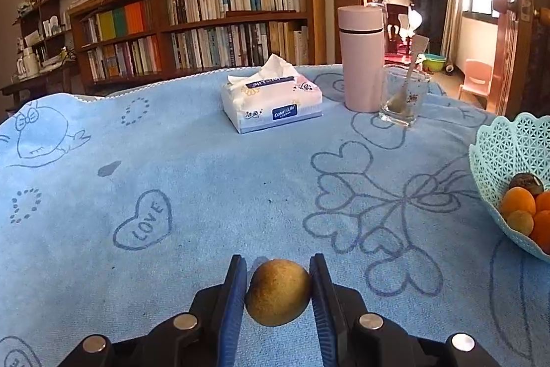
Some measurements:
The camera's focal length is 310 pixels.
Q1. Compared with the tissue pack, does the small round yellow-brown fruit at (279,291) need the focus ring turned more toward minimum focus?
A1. yes

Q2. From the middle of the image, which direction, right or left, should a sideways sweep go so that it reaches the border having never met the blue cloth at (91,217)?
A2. right

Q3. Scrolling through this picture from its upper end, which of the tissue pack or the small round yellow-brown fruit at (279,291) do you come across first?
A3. the tissue pack

